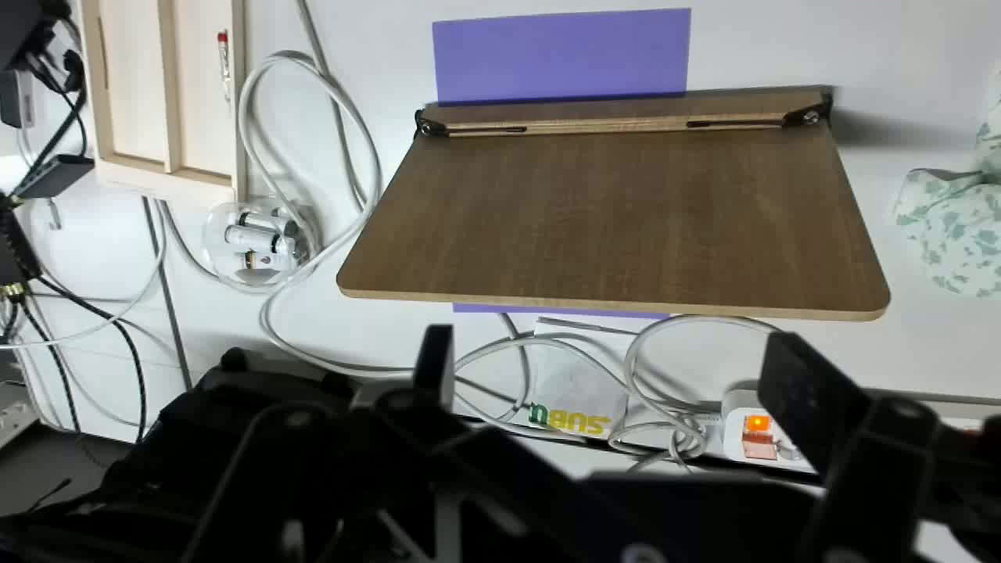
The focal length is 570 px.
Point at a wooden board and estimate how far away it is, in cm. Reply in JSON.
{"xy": [637, 221], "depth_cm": 45.8}
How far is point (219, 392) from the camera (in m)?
0.801
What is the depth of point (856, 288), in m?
0.377
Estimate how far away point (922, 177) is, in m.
0.540
